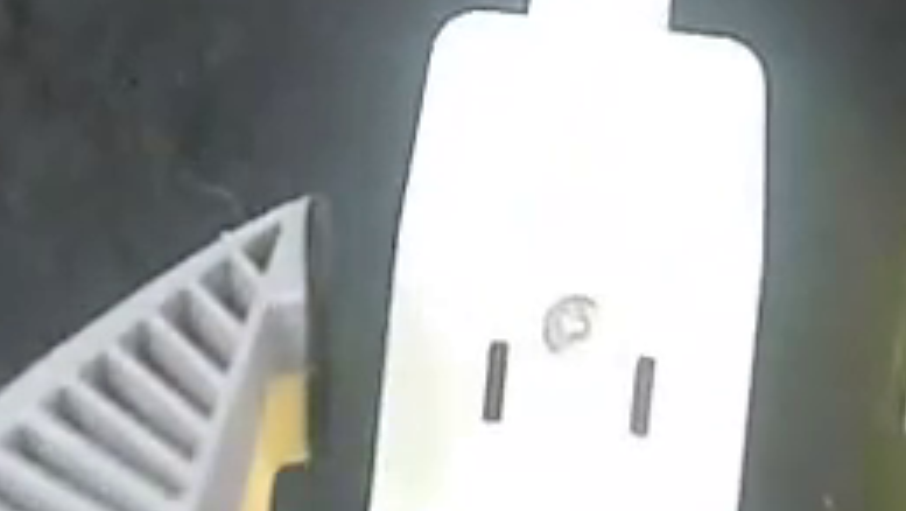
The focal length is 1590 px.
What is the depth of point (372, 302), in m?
0.145
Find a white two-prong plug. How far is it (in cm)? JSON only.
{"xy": [578, 243], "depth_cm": 12.3}
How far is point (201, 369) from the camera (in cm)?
10.7
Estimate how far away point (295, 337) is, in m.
0.116
